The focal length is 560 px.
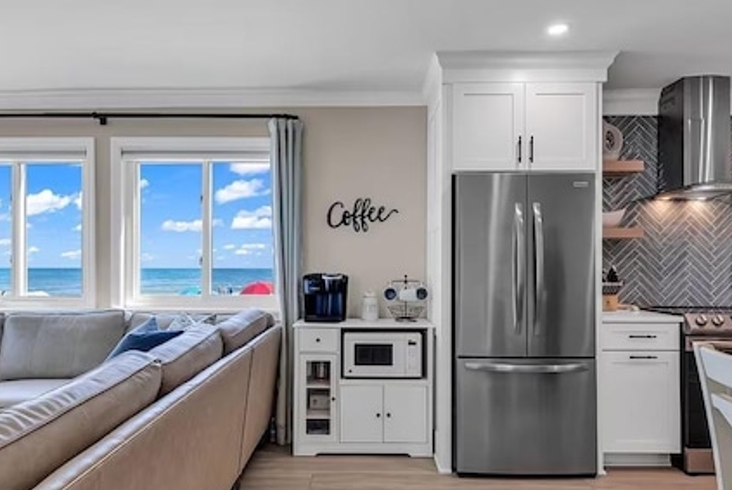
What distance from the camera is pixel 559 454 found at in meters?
3.26

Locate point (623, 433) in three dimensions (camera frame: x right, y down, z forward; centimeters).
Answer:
(157, 116, 344)

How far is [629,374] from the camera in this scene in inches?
135

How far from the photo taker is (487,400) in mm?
3273

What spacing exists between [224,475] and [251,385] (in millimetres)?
582

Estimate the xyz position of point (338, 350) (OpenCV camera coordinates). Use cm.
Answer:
(-18, 69, 362)

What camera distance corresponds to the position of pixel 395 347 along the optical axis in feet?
11.8

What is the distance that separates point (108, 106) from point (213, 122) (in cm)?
77

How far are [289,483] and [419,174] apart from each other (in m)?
2.26

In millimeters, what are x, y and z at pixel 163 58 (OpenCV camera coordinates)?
(-1231, -1131, 3411)

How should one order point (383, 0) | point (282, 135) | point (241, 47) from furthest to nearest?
point (282, 135)
point (241, 47)
point (383, 0)

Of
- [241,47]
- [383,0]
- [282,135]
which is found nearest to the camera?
[383,0]

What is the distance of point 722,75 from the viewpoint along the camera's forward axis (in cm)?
373

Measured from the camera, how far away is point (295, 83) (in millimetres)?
3905

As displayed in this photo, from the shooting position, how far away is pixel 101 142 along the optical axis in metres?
4.11

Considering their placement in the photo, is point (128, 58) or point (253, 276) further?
point (253, 276)

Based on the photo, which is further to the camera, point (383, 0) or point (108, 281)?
point (108, 281)

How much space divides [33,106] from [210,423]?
125 inches

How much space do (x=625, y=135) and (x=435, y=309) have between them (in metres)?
1.90

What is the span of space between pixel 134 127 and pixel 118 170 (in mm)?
338

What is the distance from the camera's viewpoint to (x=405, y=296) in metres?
3.87

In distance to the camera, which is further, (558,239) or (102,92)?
(102,92)

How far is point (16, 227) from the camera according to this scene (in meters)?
4.17
